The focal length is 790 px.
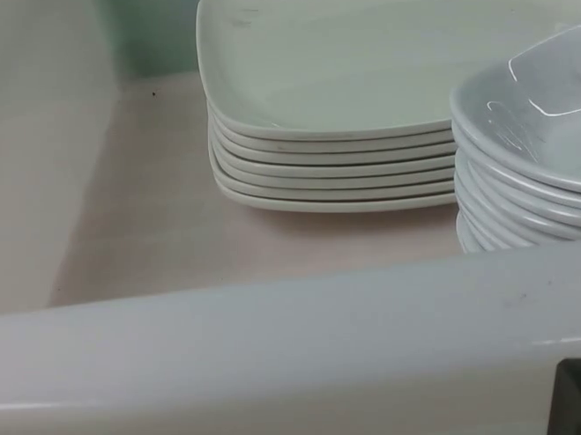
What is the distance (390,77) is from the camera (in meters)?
0.482

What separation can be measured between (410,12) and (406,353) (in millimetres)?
444

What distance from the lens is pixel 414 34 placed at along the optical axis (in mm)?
518

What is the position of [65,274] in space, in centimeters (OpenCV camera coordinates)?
(-11.8, 3.0, 42.2)

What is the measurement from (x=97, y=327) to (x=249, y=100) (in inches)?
12.68

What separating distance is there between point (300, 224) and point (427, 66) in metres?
0.139

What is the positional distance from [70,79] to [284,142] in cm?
18.6

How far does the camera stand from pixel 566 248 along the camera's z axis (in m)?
0.146

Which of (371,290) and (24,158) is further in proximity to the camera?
(24,158)

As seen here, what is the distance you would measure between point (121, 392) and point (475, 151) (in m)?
0.180

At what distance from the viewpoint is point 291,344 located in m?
0.135

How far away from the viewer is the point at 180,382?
132 millimetres

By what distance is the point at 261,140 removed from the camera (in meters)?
0.374

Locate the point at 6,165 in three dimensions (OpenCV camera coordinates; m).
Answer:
(-0.135, -0.025, 0.385)

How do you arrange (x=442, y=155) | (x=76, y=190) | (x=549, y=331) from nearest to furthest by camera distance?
(x=549, y=331) < (x=442, y=155) < (x=76, y=190)

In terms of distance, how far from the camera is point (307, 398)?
0.419ft

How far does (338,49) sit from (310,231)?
15.1cm

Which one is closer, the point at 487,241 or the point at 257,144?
the point at 487,241

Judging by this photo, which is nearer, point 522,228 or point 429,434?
point 429,434

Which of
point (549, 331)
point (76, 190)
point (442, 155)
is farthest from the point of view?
point (76, 190)

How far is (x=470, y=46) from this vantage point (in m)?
0.496

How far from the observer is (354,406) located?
0.128 m

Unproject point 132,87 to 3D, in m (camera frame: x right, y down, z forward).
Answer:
(-0.118, -0.098, 0.601)
